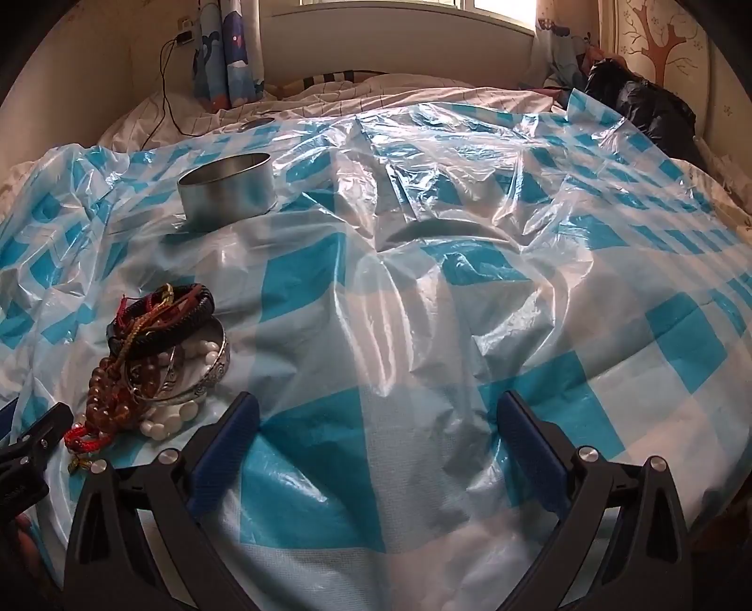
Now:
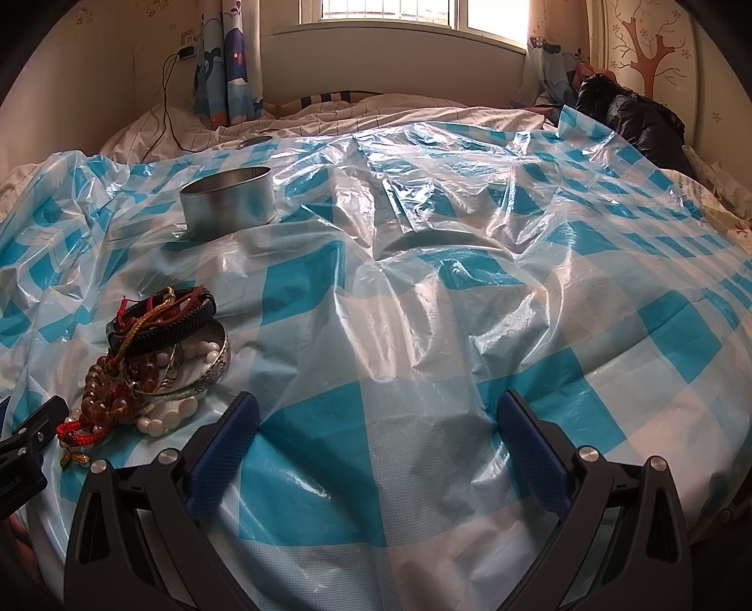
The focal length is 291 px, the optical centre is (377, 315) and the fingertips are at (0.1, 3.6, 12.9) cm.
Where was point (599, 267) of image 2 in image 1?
[608, 264]
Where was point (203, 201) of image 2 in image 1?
[201, 192]
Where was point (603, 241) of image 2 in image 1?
[612, 236]
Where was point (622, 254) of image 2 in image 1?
[631, 250]
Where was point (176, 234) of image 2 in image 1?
[176, 225]
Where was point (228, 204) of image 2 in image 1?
[227, 194]
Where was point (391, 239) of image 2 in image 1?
[394, 229]
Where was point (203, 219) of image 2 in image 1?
[202, 210]
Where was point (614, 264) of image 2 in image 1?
[623, 261]
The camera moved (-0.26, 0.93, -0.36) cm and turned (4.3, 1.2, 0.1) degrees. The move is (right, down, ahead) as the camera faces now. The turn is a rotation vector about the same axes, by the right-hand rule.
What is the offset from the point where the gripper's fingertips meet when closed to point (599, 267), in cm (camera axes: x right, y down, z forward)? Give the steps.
In image 1: (608, 264)
Lens distortion: too large to triangulate
Depth by eye ~ 14.7 cm
Right of the camera ~ 14.6 cm
Down from the camera ~ -3.2 cm
From the fingertips = (right, down, depth) - fingertips = (14.6, -3.2, 14.7) - (0.1, 3.6, 12.9) = (14.5, -6.8, 1.8) cm
If I closed now, would that point be between the fingertips? no
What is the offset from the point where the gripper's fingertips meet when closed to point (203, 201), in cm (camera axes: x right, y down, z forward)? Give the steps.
In image 1: (201, 192)
Lens distortion: too large to triangulate
Depth by eye ~ 20.5 cm
Right of the camera ~ -15.1 cm
Down from the camera ~ -10.0 cm
From the fingertips = (right, down, depth) - fingertips = (-15.1, -10.0, 20.5) - (0.1, 3.6, 12.9) = (-15.2, -13.6, 7.6) cm
If I closed now, would that point be between the fingertips? no
